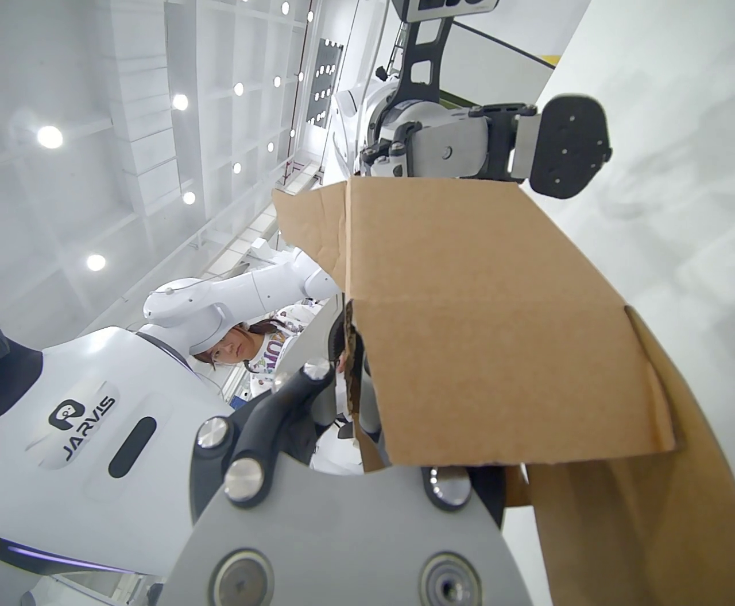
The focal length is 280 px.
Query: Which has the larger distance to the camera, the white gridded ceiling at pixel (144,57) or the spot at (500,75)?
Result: white gridded ceiling at pixel (144,57)
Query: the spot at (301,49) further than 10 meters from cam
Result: no
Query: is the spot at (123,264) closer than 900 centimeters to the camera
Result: yes
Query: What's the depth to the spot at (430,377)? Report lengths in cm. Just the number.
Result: 6.2
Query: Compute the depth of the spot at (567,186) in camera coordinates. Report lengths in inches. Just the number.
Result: 6.5
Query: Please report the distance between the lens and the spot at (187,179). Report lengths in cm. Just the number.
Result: 459.4
